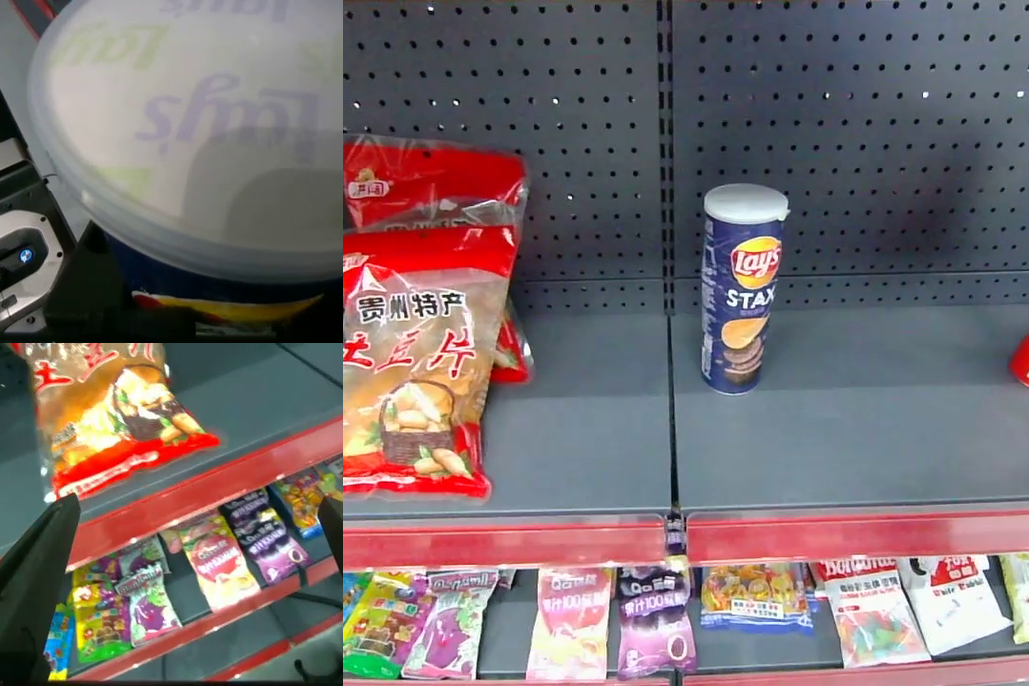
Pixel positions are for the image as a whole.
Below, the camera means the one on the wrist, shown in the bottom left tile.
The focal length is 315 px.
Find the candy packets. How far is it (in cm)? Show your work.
Pixel: (226, 562)
Edge pixels: (197, 521), (237, 602)
Size in pixels = √((237 − 197)² + (602 − 521)²) = 90 px
True size ≈ 20.1 cm
Depth = focal length × true size ÷ size in pixels = 315 × 20.1 ÷ 90 = 70.3 cm
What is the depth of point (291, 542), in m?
0.69
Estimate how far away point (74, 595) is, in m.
0.70
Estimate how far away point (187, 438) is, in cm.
32.0
